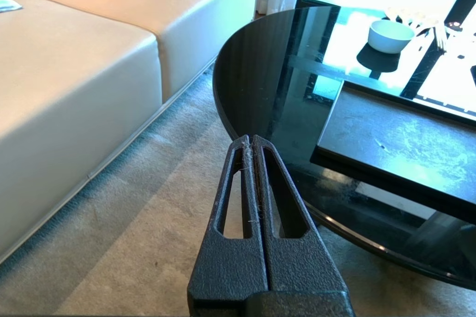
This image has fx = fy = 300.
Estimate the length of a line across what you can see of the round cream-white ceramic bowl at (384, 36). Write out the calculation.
True size ≈ 10.3 cm
Edge pixels: (368, 32), (408, 42)
Size in the image = √((408 − 368)² + (42 − 32)²) = 41 px
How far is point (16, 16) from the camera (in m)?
0.86
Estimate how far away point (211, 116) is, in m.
1.28
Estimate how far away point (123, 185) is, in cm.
102.1
